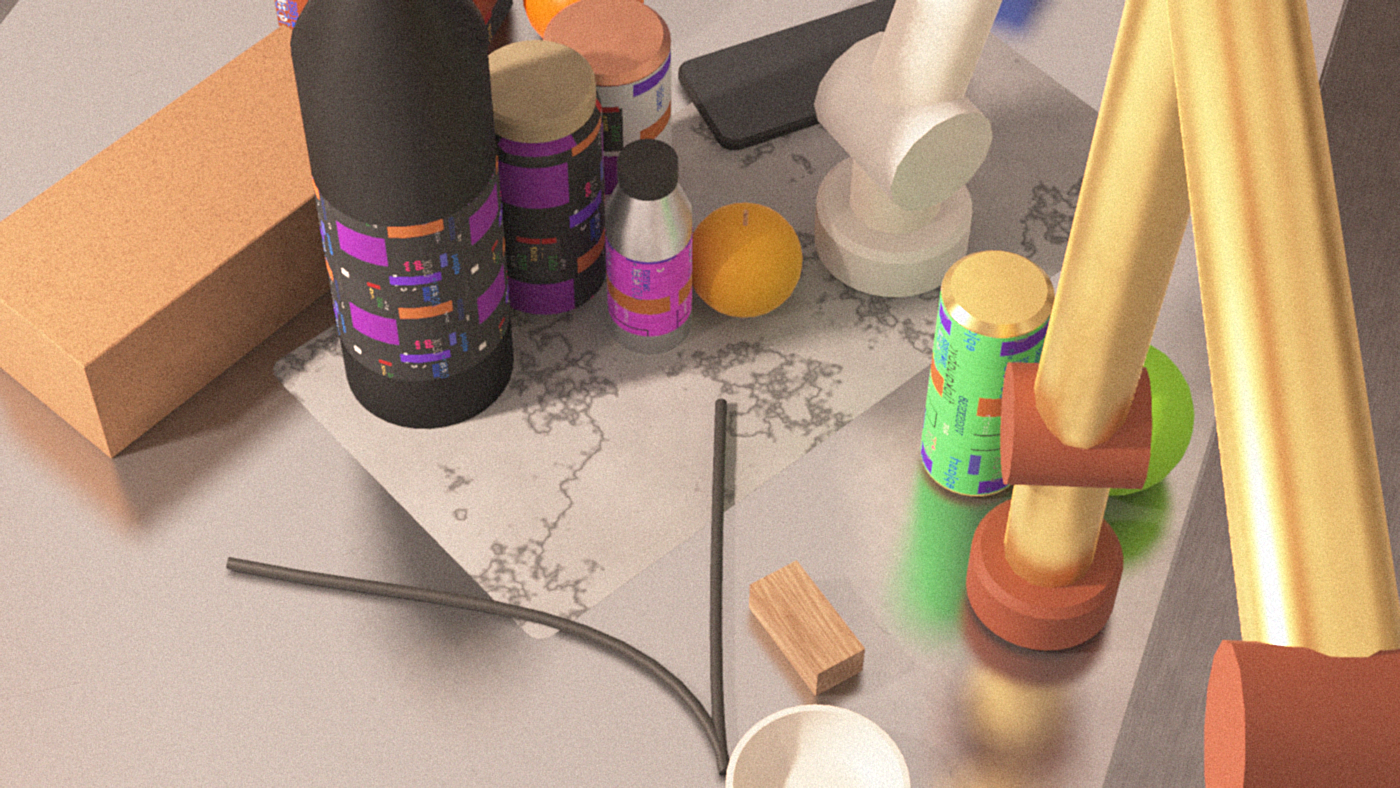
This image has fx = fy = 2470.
Question: Depth reading at the surface at (335, 550)?
Answer: 1.22 meters

Question: How far is the surface at (369, 4) from where the picture was taken?
Answer: 1.06 meters

Question: How far does the camera sit from the bottle located at (649, 250)?
Answer: 1.23 meters

Question: camera to the block located at (806, 627) distance pls
Answer: 1.17 meters

Question: How far away does the can located at (975, 360) sit from the point where this was shot?
Answer: 1.15 meters

Question: From where this photo was taken, how far away is the surface at (938, 242)?
Answer: 1.30 meters

